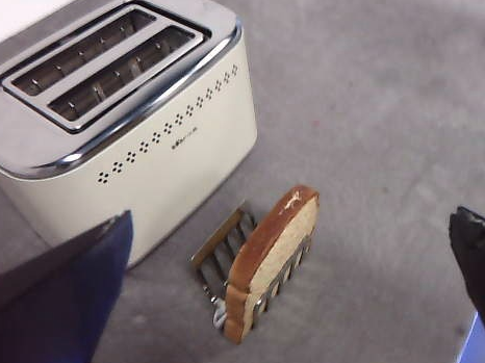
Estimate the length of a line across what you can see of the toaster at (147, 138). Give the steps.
True size ≈ 21.9 cm
Endpoints: (60, 30), (200, 203)
Size in pixels = √((200 − 60)² + (203 − 30)²) = 223 px
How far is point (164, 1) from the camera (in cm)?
49.1
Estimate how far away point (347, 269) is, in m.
0.10
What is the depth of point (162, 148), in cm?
41.6
